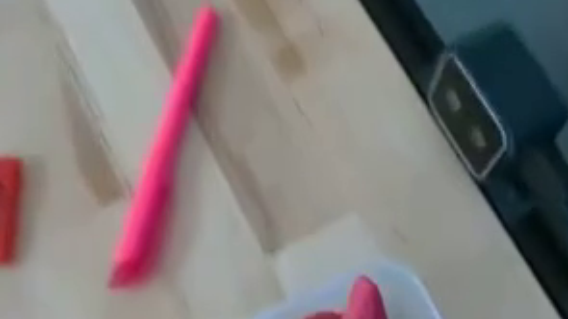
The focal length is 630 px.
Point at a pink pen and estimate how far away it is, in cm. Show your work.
Pixel: (137, 246)
Endpoints: (126, 285), (213, 8)
Size in the image = sqrt((213 - 126)^2 + (285 - 8)^2) = 290 px
Actual size ≈ 13.5 cm
Depth = focal length * actual size / size in the image = 630 * 13.5 / 290 = 29.3 cm
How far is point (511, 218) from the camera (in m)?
0.26
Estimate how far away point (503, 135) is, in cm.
21.6
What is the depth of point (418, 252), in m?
0.26
